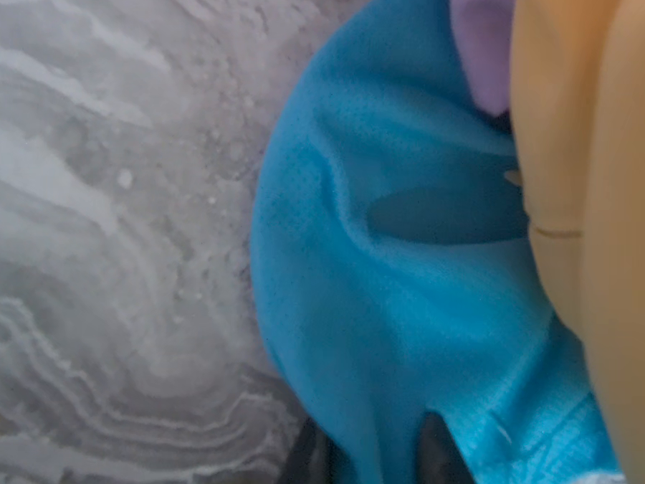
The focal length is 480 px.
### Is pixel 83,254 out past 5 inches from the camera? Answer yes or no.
no

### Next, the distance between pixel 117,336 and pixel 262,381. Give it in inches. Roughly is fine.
approx. 1 inch

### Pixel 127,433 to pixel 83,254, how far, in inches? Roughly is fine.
approx. 1 inch

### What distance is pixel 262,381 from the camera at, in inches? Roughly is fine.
approx. 4 inches

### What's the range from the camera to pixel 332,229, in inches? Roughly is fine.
approx. 4 inches

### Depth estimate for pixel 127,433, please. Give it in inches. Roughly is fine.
approx. 4 inches

